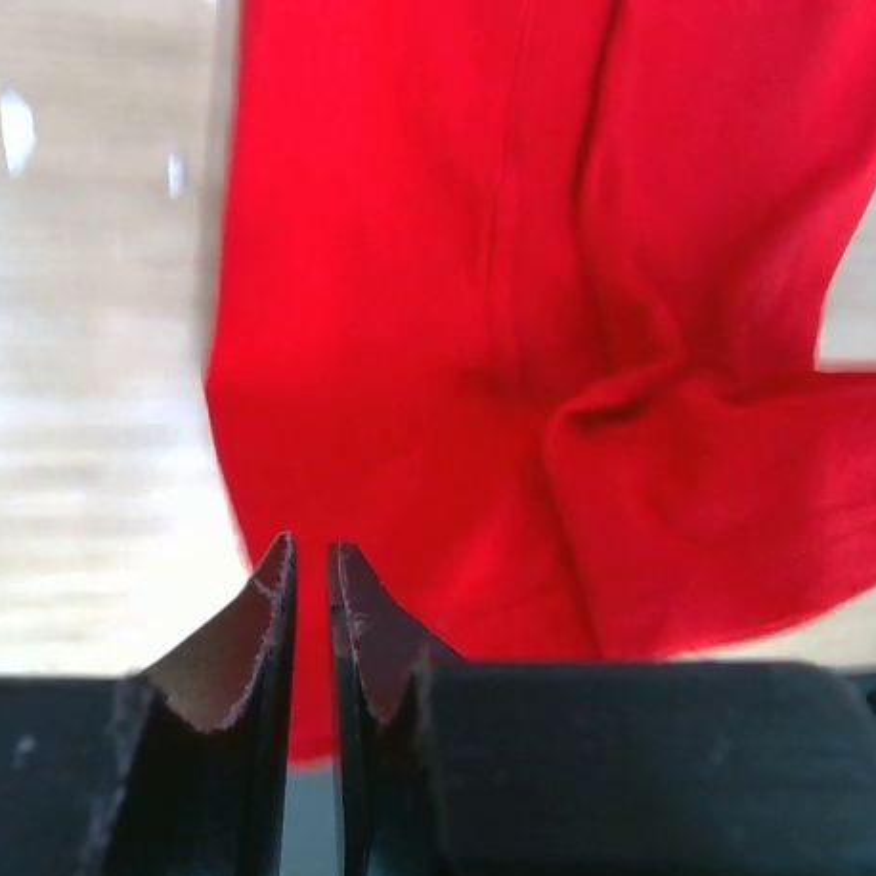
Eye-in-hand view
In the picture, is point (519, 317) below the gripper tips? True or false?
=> false
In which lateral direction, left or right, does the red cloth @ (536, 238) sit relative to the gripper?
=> right
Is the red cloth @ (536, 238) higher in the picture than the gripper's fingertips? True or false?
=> true
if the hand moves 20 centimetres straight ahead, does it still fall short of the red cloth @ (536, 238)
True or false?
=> false
